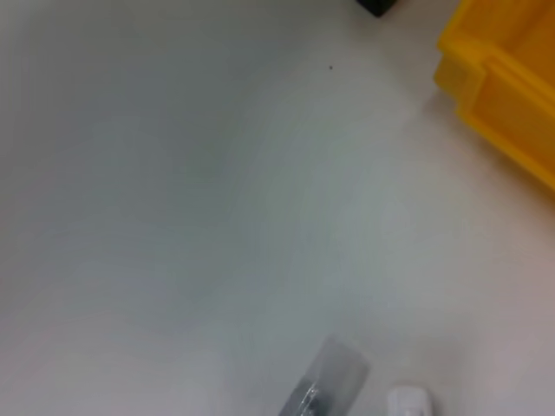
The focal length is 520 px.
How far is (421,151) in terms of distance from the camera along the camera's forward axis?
208mm

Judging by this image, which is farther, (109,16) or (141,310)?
(109,16)

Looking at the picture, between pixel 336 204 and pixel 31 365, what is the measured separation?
13.3 cm

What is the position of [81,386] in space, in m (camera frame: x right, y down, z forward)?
(-0.077, 0.067, 0.201)

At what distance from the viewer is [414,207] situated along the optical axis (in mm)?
205

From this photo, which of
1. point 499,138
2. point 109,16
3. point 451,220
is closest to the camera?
point 499,138

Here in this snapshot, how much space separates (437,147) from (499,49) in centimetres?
6.2

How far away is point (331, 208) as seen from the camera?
0.678 feet

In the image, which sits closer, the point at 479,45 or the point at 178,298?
the point at 479,45

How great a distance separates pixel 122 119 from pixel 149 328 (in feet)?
0.283

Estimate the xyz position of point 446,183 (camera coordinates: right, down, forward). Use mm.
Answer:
(63, -10, 205)

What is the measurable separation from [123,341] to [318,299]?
3.02 inches

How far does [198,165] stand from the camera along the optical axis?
8.41 inches

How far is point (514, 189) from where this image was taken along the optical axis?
0.203 meters

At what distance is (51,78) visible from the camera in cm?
22.5

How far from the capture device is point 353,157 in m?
0.210

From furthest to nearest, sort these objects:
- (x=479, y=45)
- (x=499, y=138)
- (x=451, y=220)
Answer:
1. (x=451, y=220)
2. (x=499, y=138)
3. (x=479, y=45)

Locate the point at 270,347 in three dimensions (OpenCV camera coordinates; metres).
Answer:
(-0.005, 0.053, 0.199)

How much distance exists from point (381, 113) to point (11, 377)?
0.177 meters

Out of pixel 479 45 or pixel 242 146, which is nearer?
pixel 479 45

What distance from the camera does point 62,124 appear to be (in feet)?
0.725

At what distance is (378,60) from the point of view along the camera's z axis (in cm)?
21.6

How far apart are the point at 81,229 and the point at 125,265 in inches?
0.94
